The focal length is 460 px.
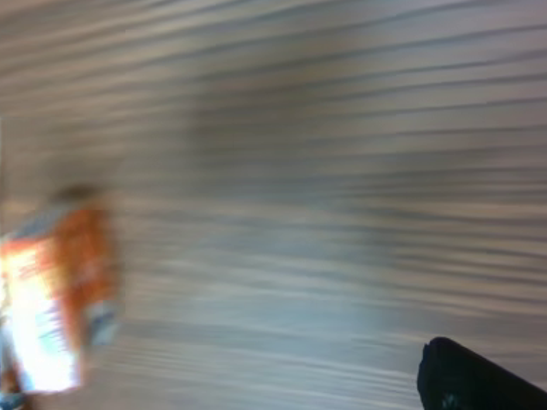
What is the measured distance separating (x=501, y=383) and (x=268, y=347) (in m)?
0.170

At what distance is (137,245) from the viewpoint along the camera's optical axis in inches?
8.67

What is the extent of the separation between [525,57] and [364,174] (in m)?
0.070

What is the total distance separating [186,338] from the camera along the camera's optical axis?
0.239 m

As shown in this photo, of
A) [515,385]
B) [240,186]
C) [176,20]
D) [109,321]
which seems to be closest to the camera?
[515,385]

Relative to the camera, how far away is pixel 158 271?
8.84 inches

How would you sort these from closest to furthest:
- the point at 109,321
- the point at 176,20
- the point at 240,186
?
the point at 176,20, the point at 240,186, the point at 109,321

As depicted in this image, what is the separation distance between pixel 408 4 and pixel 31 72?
158mm

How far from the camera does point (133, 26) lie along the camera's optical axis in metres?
0.180

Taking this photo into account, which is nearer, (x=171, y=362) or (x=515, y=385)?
(x=515, y=385)

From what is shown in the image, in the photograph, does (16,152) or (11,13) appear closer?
(11,13)

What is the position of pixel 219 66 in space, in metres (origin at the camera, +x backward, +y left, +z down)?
(-0.184, 0.022, -0.057)

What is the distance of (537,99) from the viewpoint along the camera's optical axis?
0.181 metres

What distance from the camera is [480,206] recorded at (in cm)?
19.8

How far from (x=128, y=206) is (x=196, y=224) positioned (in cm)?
3.4

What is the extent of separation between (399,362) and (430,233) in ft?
0.229

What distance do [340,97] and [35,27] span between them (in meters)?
0.133

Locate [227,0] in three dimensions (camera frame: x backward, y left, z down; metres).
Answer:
(-0.175, 0.018, -0.080)

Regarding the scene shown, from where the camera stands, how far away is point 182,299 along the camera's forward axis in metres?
0.230

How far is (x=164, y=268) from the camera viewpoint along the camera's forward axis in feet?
0.734

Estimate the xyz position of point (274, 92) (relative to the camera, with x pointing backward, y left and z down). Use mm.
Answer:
(-187, 0, -46)

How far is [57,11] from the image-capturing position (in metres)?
0.180

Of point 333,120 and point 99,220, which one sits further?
point 99,220
